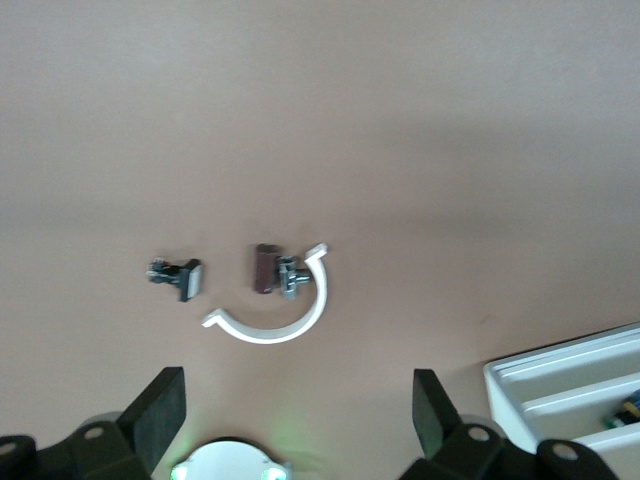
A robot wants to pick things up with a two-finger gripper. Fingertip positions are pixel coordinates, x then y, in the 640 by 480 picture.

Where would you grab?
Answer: [[272, 240], [281, 299]]

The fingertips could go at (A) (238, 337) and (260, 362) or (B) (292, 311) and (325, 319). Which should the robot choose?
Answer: B

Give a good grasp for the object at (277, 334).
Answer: [[297, 308], [302, 336]]

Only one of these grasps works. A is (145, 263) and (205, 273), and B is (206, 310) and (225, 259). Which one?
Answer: A

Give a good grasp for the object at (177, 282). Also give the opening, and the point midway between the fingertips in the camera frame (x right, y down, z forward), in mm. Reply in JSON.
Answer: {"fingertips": [[147, 278], [206, 280]], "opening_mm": 77, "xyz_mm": [-195, 47, 516]}

